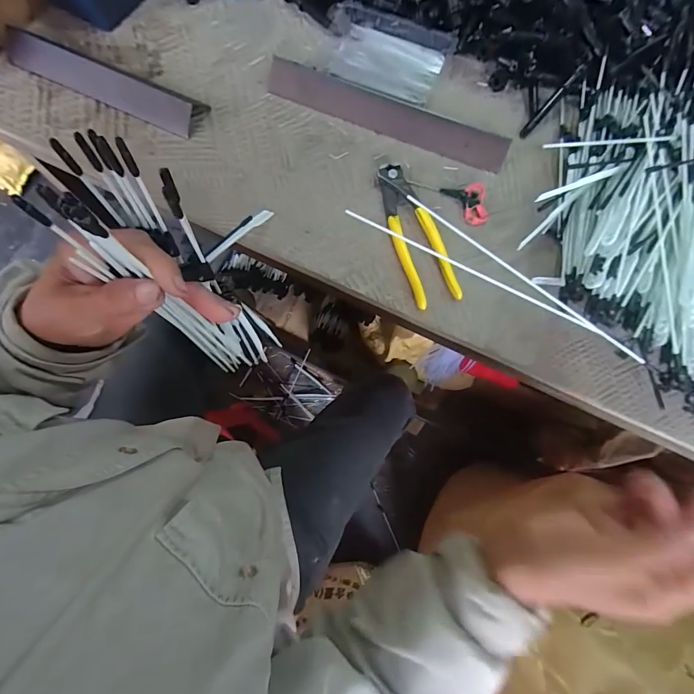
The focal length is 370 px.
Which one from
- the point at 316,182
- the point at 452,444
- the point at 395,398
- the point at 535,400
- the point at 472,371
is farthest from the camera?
the point at 452,444

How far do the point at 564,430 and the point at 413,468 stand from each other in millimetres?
448

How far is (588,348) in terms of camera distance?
1.236 ft

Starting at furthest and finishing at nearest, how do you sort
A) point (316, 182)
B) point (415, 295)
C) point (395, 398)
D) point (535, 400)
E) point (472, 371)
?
point (535, 400) → point (472, 371) → point (395, 398) → point (316, 182) → point (415, 295)

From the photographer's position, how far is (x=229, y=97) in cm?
44.4

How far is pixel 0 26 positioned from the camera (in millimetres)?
443

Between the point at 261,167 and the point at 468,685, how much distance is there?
0.494m

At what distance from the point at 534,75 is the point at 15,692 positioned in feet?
2.077

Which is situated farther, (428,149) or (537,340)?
(428,149)

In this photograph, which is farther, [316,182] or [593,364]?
[316,182]

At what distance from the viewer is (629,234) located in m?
0.332

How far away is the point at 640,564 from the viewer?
221 millimetres

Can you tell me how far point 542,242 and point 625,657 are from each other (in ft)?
1.618

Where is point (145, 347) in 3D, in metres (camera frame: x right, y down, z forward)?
(-0.298, 0.001, 0.546)

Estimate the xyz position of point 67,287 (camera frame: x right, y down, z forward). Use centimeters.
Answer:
(-16.3, -3.5, 21.5)

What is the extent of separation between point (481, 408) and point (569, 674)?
2.363 feet

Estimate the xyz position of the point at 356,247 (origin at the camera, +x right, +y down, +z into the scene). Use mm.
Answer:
(10, -105, 394)

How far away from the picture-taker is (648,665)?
1.391 feet

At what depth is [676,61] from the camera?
45.8cm

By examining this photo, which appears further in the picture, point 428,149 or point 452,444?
point 452,444

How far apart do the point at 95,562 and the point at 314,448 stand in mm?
422

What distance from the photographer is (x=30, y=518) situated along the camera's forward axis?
0.574 ft

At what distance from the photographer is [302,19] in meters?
0.486
